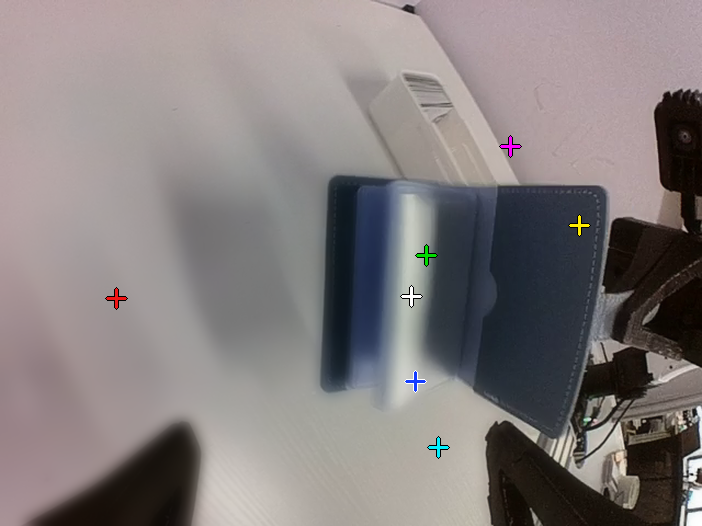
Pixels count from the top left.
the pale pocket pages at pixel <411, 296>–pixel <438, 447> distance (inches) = 9.3
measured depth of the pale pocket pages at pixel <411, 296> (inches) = 5.4
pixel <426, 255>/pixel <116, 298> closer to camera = pixel <426, 255>
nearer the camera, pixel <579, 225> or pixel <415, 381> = pixel <579, 225>
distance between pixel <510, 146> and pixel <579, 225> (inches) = 25.8
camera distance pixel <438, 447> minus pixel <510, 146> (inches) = -14.7
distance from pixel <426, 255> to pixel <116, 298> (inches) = 6.4
